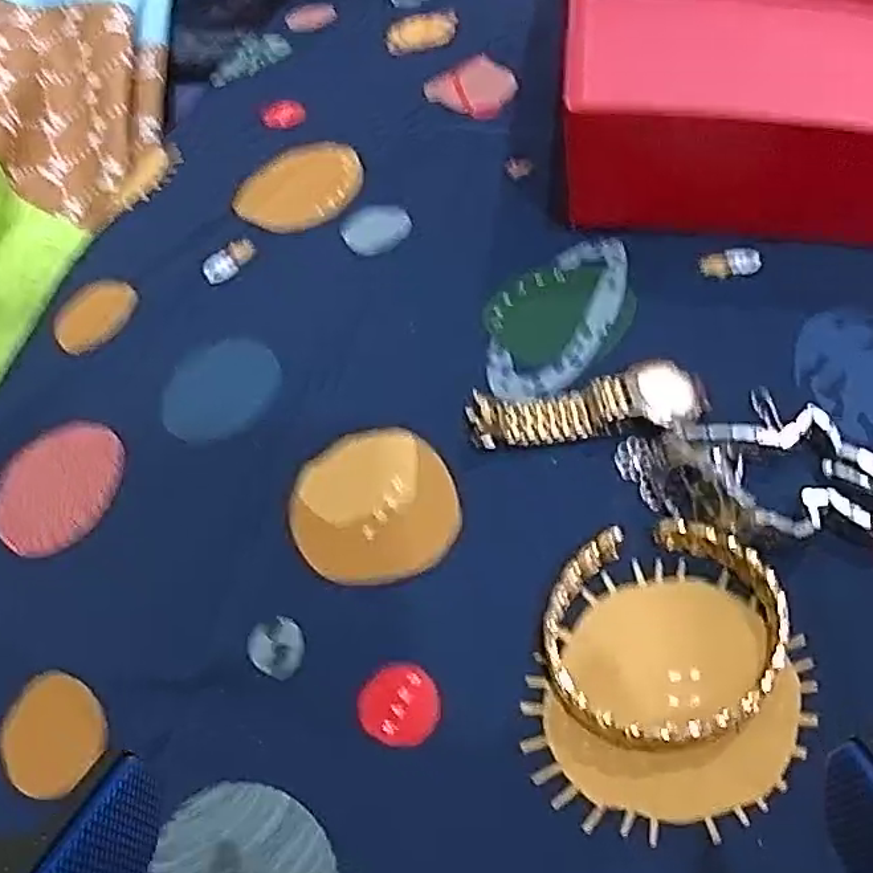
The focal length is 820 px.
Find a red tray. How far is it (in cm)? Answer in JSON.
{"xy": [766, 81], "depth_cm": 31.8}
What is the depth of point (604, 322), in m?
0.245
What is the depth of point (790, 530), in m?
0.193
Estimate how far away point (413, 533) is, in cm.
21.3
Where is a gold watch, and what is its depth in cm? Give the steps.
Pixel: (656, 391)
Edges: (470, 427), (699, 387)
Apparent size = sqrt((699 - 470)**2 + (427 - 387)**2) = 232 px
Real size ~ 6.6 cm
Depth = focal length * real size / apparent size = 820 * 6.6 / 232 = 23.3 cm
